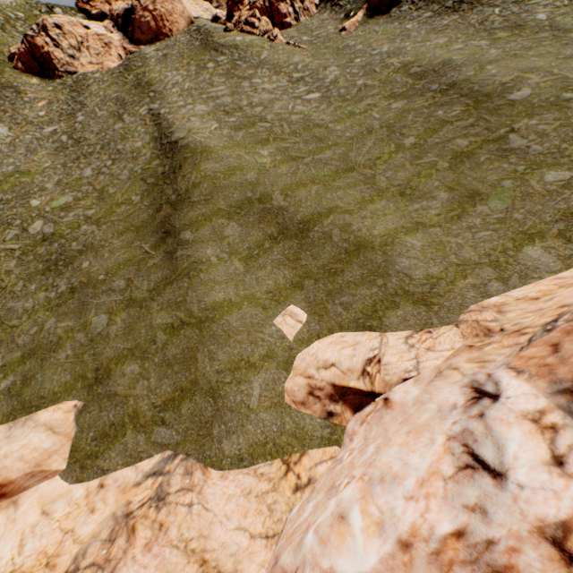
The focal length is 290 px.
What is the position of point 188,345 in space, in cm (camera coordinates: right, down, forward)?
(-437, 261, 1276)

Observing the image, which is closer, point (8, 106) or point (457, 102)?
point (457, 102)

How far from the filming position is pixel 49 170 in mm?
26094

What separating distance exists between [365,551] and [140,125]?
32.8 m

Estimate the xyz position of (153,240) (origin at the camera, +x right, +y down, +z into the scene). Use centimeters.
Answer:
(-827, -287, 1783)

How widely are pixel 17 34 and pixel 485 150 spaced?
229 ft

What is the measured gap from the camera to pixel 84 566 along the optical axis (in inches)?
303

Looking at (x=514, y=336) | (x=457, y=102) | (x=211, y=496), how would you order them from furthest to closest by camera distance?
(x=457, y=102)
(x=211, y=496)
(x=514, y=336)

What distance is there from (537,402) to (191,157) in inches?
872

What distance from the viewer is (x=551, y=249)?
1113cm

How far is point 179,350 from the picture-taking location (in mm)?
12781

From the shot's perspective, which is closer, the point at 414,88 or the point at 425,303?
the point at 425,303

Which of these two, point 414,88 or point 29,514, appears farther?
point 414,88

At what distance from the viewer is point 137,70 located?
33.9m

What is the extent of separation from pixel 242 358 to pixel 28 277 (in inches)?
700

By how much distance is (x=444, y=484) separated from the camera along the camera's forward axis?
5.06 metres

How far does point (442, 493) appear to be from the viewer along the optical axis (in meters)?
4.96

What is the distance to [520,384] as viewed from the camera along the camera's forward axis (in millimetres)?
6191

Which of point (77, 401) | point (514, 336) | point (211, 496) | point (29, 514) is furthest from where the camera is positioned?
point (77, 401)

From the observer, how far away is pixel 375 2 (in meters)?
32.5

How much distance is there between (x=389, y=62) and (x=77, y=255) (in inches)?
1153

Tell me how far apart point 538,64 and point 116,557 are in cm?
3055

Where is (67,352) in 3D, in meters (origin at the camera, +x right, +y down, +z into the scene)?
(-11.44, 3.44, 14.98)
